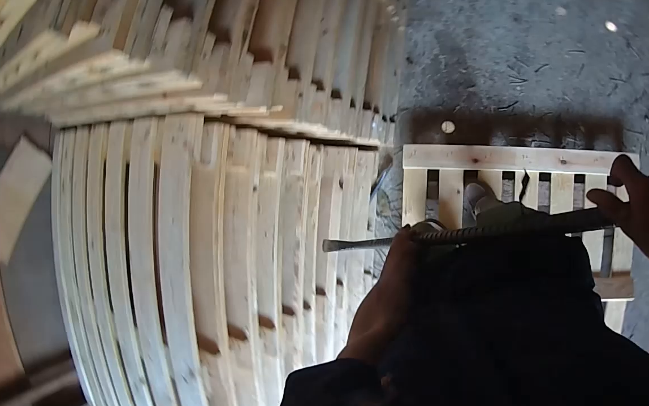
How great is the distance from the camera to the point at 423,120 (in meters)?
1.44

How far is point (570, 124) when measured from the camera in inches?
45.85

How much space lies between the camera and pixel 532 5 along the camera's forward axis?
1.22 metres

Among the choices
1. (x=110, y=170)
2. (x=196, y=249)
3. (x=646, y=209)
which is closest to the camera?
(x=646, y=209)

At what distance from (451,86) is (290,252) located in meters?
0.99

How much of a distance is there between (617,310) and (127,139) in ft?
6.11

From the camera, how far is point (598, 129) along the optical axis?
1111mm

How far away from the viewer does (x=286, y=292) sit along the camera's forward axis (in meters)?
1.09

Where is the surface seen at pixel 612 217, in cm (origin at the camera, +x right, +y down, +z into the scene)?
(26.6, 1.6, 24.3)

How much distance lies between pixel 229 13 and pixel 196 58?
151 millimetres

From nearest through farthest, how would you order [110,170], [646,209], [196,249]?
[646,209] < [196,249] < [110,170]

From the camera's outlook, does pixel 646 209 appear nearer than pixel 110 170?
Yes

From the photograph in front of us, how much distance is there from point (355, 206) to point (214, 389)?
0.91 meters

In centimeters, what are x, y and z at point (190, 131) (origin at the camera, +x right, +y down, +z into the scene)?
(-28.7, -14.3, 68.2)

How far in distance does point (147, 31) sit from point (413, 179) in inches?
45.88

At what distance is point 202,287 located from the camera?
0.77 metres

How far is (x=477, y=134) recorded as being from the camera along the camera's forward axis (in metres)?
1.33

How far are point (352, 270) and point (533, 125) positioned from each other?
3.241 ft

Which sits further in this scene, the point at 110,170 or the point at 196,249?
the point at 110,170

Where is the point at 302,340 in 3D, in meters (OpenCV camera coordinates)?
(-0.094, 0.472, 1.144)

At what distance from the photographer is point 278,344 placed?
1015 millimetres

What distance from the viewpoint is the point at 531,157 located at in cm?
115.6
